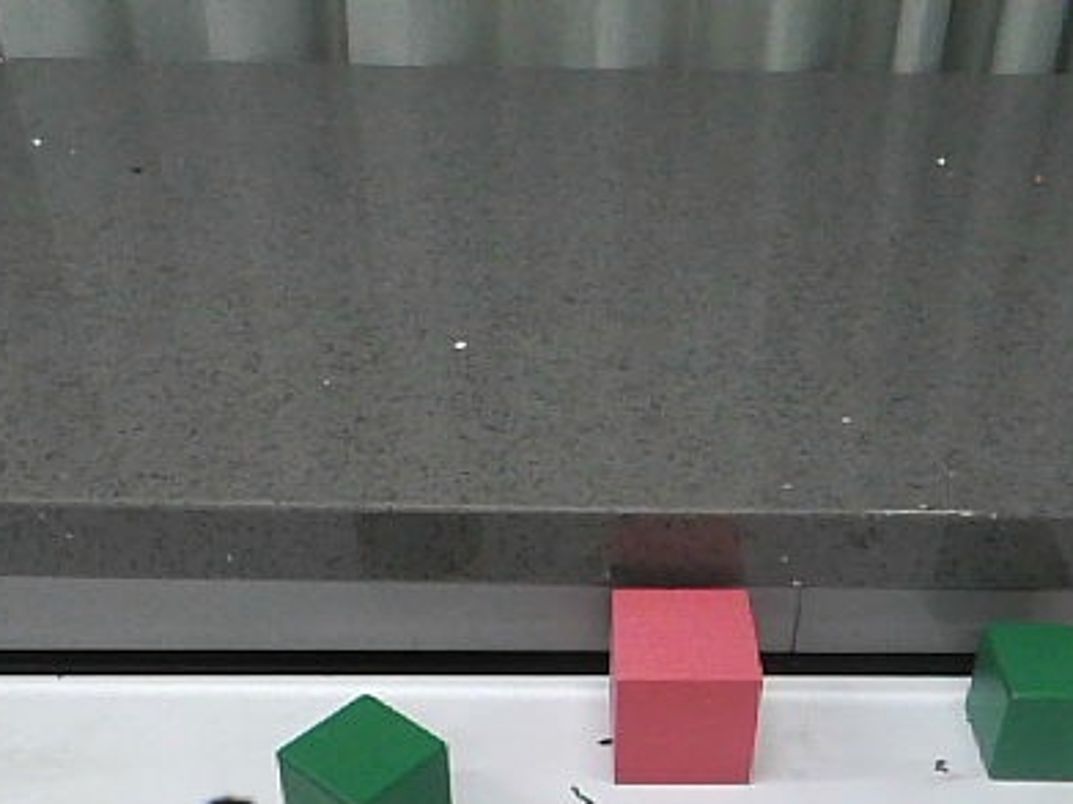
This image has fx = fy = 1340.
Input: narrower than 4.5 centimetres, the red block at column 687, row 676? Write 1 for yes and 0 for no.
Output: 0
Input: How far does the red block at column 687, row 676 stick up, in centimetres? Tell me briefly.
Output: It stands 6.1 centimetres high.
